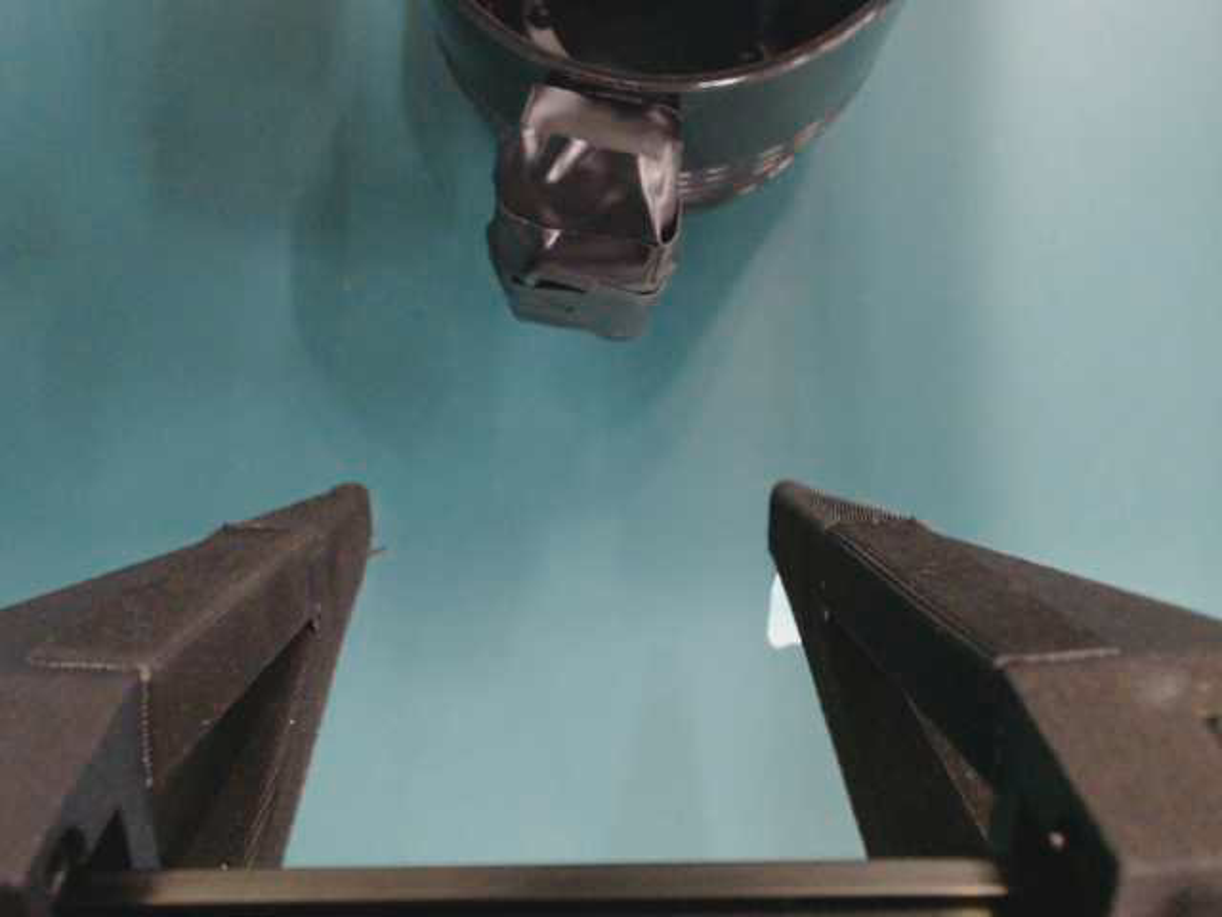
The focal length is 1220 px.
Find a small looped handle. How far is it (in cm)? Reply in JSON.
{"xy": [583, 234], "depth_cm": 13.9}
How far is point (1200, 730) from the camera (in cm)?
9.0
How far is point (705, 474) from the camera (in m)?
0.202
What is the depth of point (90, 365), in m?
0.206
